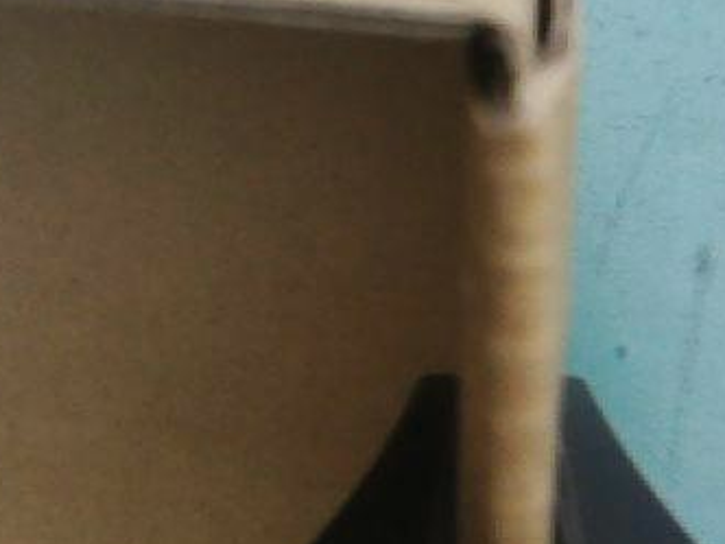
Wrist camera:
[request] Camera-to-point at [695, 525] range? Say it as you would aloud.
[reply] thirty-three centimetres
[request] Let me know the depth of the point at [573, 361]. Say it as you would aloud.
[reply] thirty-three centimetres
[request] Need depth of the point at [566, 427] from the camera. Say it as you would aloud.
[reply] eleven centimetres
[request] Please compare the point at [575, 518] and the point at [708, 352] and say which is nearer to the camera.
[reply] the point at [575, 518]
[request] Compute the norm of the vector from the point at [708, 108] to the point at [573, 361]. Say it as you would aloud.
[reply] nine centimetres
